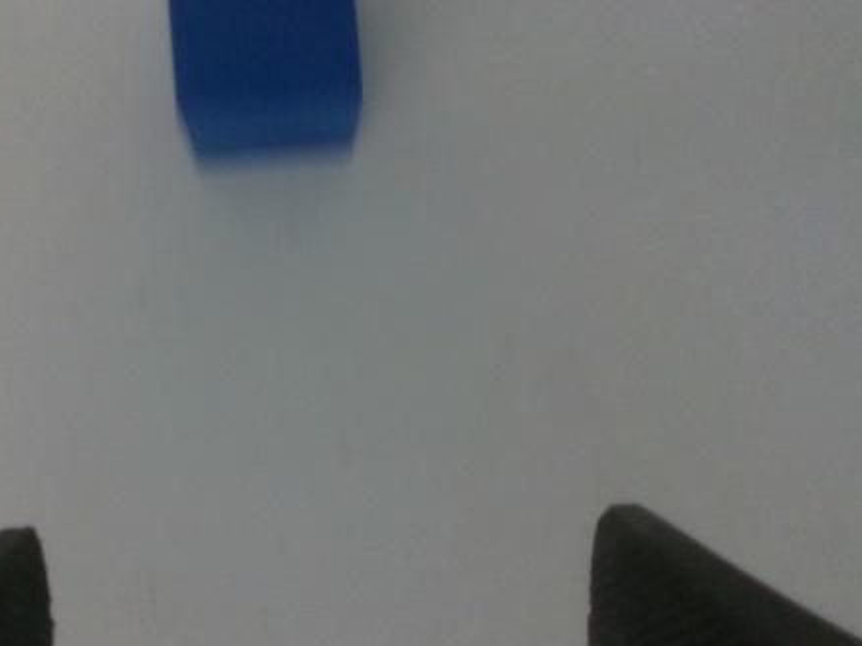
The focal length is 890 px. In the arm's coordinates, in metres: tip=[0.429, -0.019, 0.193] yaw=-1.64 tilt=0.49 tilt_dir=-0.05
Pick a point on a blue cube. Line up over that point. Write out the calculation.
Blue cube: pixel (266, 52)
Where the gripper would land: (327, 508)
Offset right in the picture ≈ -0.012 m
Offset up in the picture ≈ 0.125 m
Picture right, in the arm's axes = (cos(yaw), sin(yaw)) = (cos(-1.64), sin(-1.64)) = (-0.069, -0.998)
Picture up, in the arm's axes = (-sin(yaw), cos(yaw)) = (0.998, -0.069)
Move = offset right × picture right + offset up × picture up = -0.012 × (-0.069, -0.998) + 0.125 × (0.998, -0.069) = (0.126, 0.003) m
New position = tip + move = (0.429, -0.019) + (0.126, 0.003) = (0.555, -0.016) m
Length of the move = √(0.126² + 0.003²) = 0.126 m
Lined up already (within 0.02 m)? 0.126 ≥ 0.02, so no
